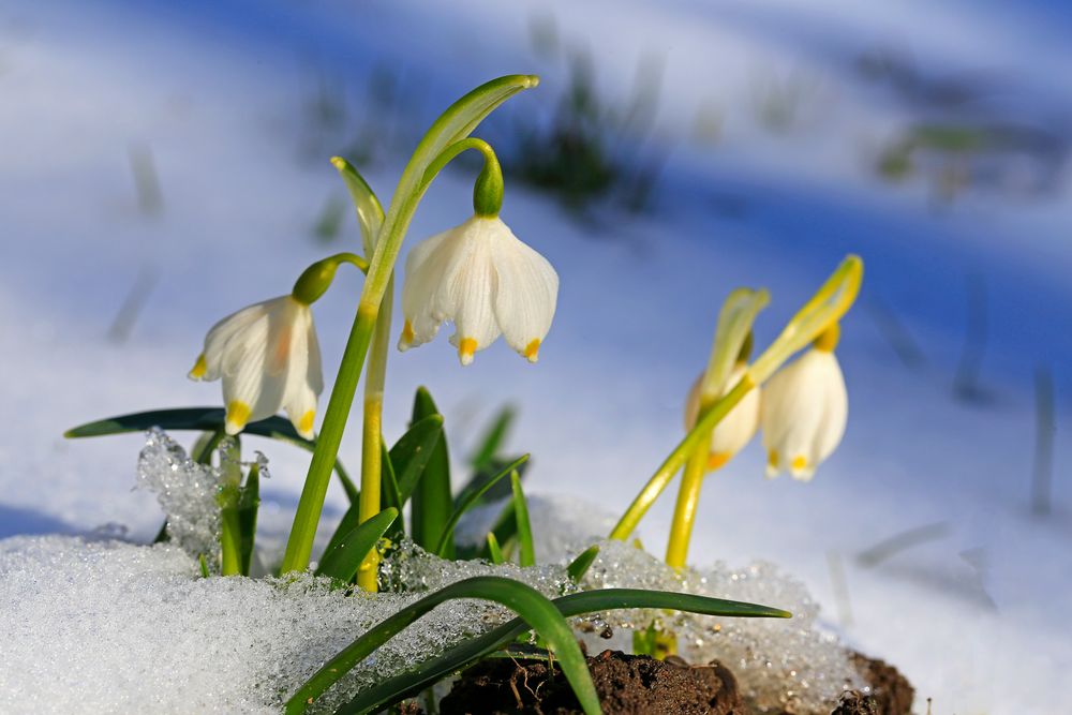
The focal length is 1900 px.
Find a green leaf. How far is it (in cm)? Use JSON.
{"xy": [205, 425], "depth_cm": 32.8}
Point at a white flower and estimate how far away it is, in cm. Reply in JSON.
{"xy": [478, 289], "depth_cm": 27.1}
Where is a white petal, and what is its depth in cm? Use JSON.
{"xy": [522, 292], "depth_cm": 27.3}
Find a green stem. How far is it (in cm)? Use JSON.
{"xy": [372, 298], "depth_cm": 27.7}
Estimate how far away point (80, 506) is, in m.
0.40
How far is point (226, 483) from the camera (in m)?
0.31
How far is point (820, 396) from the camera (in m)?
0.33
